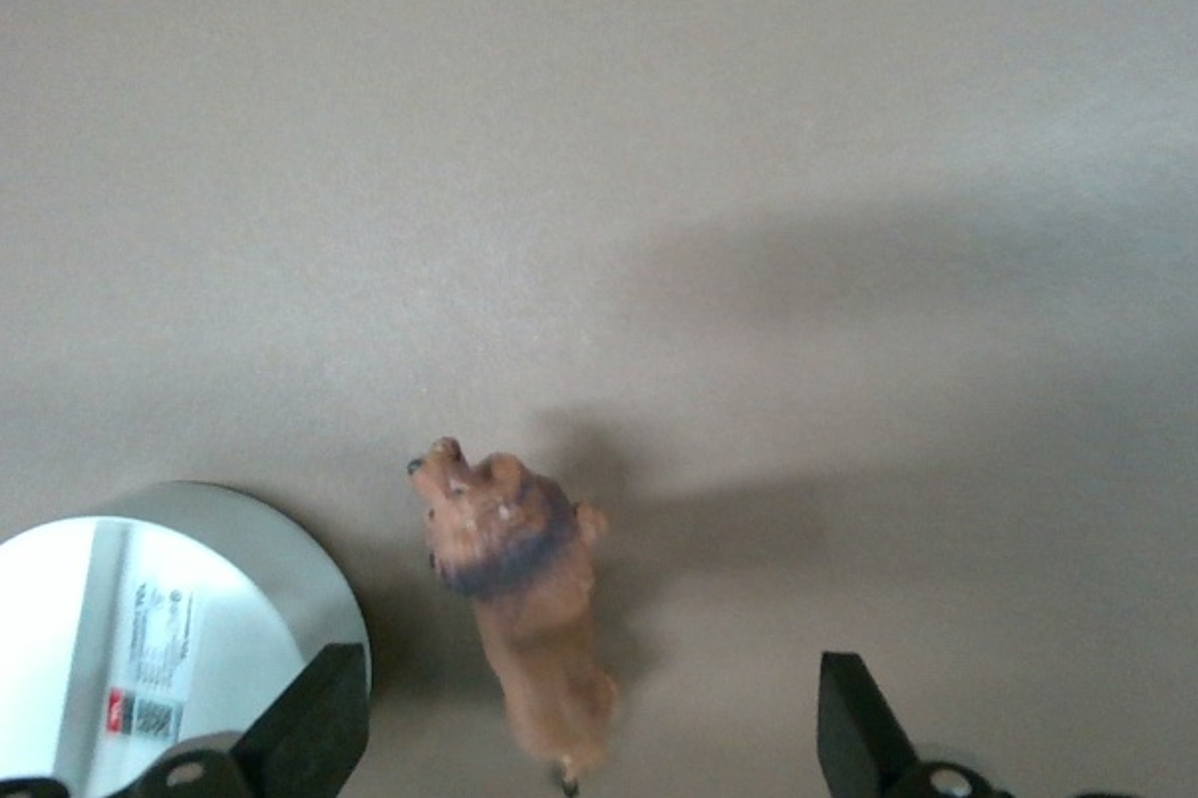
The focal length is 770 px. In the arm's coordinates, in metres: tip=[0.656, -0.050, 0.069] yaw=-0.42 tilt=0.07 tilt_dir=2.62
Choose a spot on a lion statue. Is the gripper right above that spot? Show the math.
Lion statue: pixel (521, 618)
Spot straight below the gripper: (625, 583)
Gap right in the picture ≈ -0.019 m
Gap up in the picture ≈ 0.011 m, after correcting for the viewing angle (in raw pixels, the point is below the landing spot)
Picture right, in the arm's axes = (cos(yaw), sin(yaw)) = (cos(-0.42), sin(-0.42)) = (0.913, -0.408)
Picture up, in the arm's axes = (-sin(yaw), cos(yaw)) = (0.408, 0.913)
Move = gap right × picture right + gap up × picture up = -0.019 × (0.913, -0.408) + 0.011 × (0.408, 0.913) = (-0.013, 0.018) m
Goal = tip + move = (0.656, -0.050) + (-0.013, 0.018) = (0.643, -0.032) m
Distance to move = √((-0.013)² + 0.018²) = 0.022 m
Lined up (within 0.02 m)? 0.022 ≥ 0.02, so no
